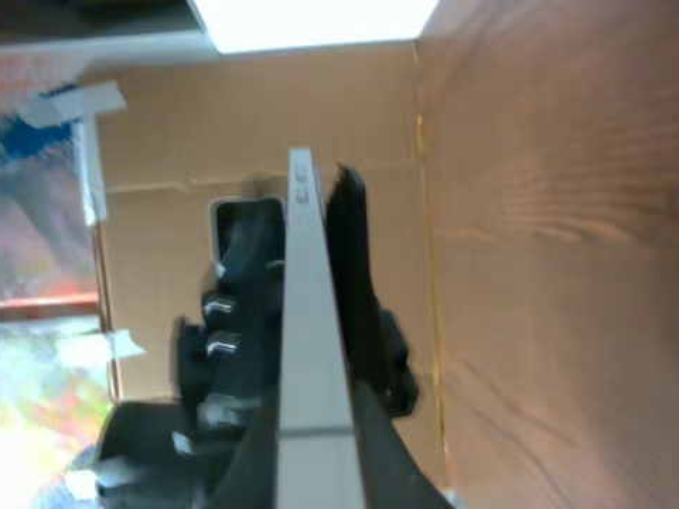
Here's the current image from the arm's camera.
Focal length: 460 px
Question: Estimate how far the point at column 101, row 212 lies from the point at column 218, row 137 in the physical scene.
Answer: ~24.7 cm

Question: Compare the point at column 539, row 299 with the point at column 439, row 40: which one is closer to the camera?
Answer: The point at column 539, row 299

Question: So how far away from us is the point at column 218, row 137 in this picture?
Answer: ~79.1 cm

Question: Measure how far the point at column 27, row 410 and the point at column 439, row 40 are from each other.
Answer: ~95.3 cm

